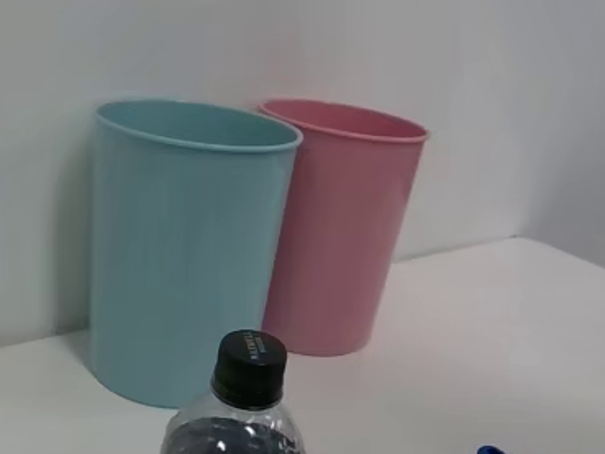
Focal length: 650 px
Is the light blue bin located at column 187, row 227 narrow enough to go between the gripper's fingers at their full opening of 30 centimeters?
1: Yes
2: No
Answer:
1
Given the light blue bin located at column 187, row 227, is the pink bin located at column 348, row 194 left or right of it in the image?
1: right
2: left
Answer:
1
